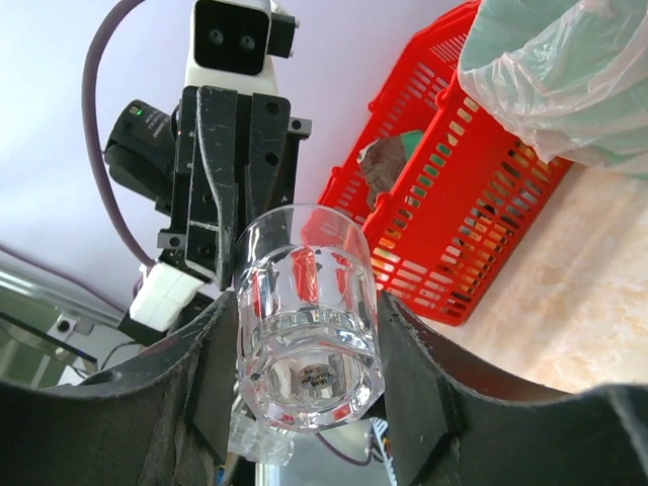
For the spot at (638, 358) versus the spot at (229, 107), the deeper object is the spot at (638, 358).
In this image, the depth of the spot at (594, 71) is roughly 28.8 cm.
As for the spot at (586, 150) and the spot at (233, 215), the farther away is the spot at (586, 150).
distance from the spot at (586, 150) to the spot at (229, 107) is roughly 36.3 cm
